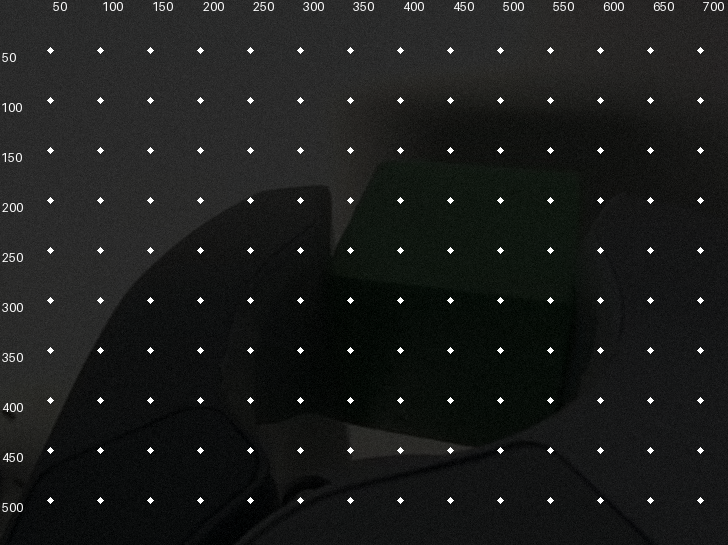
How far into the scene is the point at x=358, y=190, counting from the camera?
21.0 cm
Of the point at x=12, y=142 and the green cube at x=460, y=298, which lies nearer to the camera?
The green cube at x=460, y=298
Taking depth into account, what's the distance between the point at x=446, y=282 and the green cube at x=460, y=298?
0.3 cm
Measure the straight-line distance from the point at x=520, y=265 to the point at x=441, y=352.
1.8 cm
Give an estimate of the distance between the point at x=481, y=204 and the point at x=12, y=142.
19.2 cm
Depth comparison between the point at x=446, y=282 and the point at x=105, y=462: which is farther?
The point at x=446, y=282
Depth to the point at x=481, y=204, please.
11.6 cm
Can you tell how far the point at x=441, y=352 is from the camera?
10.8 cm
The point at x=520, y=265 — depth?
10.3 cm
